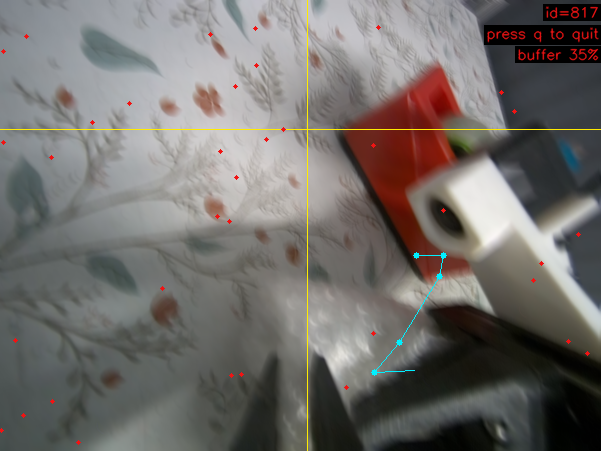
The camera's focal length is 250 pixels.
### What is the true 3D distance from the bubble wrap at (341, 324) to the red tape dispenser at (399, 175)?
12.9 centimetres

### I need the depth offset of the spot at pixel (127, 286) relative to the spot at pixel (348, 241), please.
-8.7 centimetres

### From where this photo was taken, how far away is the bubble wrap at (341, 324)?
10.5 centimetres

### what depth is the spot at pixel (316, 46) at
21.3 centimetres

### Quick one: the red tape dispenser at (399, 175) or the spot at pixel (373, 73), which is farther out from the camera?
The spot at pixel (373, 73)

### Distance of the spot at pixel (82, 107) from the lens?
11.1 centimetres

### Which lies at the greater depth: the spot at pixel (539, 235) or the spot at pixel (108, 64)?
The spot at pixel (108, 64)

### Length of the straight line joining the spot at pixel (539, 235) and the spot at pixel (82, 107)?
19.3 centimetres

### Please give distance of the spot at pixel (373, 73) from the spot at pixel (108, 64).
22.7 centimetres

